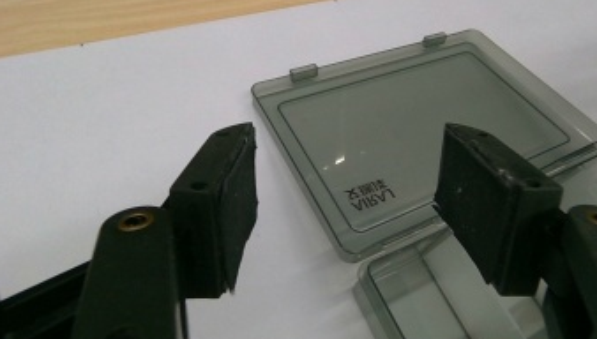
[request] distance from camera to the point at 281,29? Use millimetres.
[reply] 300 millimetres
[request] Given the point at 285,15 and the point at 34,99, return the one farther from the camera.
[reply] the point at 285,15
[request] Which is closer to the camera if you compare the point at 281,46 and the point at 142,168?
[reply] the point at 142,168
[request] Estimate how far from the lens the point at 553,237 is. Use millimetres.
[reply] 74 millimetres
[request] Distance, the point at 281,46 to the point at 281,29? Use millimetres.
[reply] 20 millimetres
